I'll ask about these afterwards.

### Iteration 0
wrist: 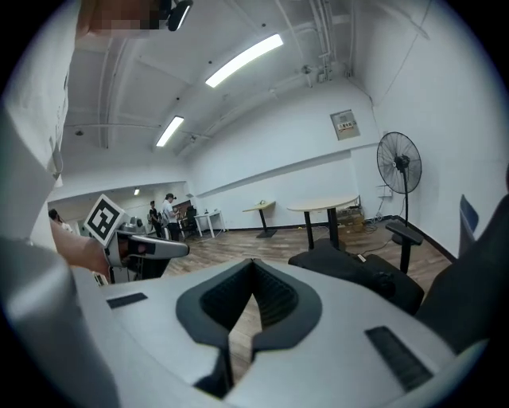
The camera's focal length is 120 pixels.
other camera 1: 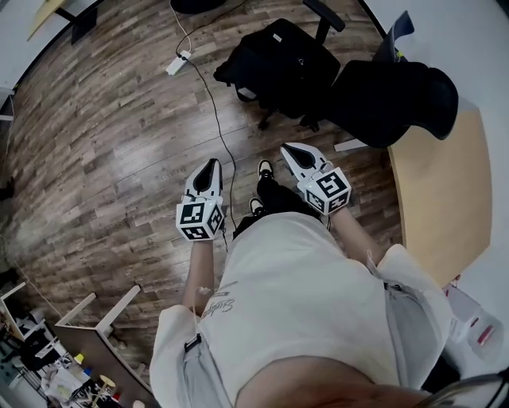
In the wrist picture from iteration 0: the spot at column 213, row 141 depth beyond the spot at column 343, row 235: 1.69 meters
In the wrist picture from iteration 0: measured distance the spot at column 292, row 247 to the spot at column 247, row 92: 3.31 meters

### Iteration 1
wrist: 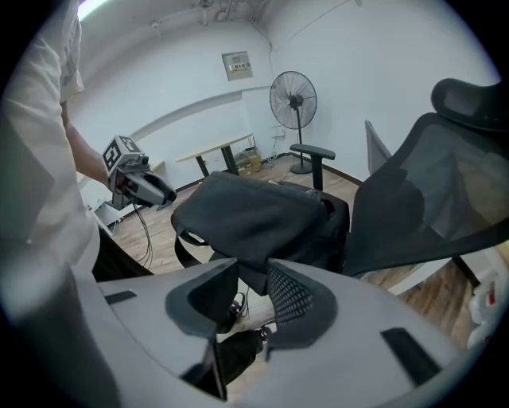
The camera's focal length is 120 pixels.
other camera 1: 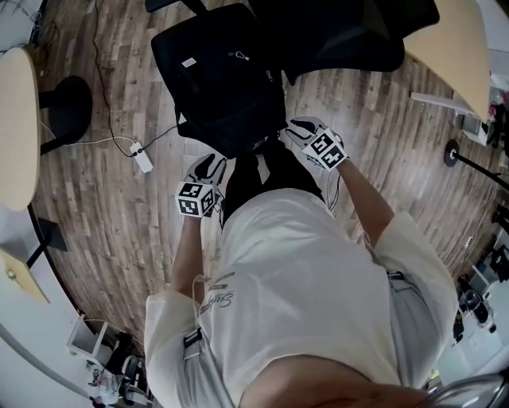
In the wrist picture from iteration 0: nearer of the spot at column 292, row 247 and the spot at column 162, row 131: the spot at column 292, row 247
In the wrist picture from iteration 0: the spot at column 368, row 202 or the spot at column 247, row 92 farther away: the spot at column 247, row 92
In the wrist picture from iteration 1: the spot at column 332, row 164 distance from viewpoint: 1.59 meters
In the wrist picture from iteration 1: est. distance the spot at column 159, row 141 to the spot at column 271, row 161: 2.24 meters
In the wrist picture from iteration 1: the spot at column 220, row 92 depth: 1.60 meters
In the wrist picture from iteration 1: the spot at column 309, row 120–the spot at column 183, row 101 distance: 1.99 meters
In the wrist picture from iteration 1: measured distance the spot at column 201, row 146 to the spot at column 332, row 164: 2.28 meters
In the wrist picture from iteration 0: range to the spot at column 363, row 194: 1.86 meters
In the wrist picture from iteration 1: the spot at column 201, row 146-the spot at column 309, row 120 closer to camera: the spot at column 309, row 120
